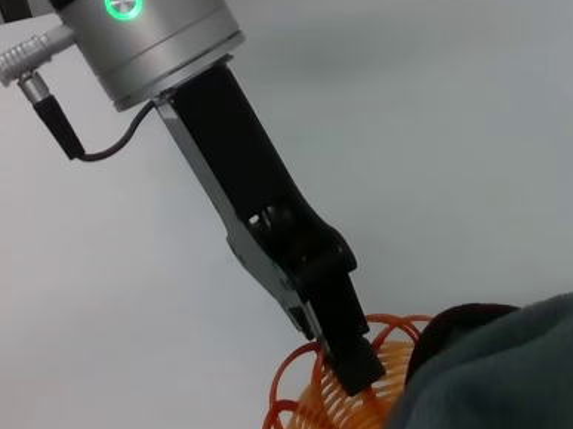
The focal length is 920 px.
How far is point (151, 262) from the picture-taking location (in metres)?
0.46

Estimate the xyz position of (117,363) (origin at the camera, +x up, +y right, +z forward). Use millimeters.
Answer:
(-70, -79, 434)

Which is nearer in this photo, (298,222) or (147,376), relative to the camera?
(298,222)

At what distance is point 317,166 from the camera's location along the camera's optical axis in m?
0.50

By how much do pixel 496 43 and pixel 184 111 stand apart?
0.33m

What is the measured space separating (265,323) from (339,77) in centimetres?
16.8

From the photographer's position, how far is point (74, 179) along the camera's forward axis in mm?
495

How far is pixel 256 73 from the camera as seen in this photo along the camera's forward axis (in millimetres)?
546

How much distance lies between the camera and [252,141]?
280mm

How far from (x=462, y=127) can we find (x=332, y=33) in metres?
0.11

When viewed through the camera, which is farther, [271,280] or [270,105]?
[270,105]

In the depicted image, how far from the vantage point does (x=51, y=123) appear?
0.919 feet

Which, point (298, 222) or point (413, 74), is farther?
point (413, 74)

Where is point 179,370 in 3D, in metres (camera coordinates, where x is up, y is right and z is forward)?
(-0.073, -0.050, 0.435)

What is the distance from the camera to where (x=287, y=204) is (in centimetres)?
28.5

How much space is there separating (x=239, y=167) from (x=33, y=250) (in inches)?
8.82

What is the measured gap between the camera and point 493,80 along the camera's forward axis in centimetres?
53.4

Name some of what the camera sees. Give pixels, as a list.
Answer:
- towel (535, 422)
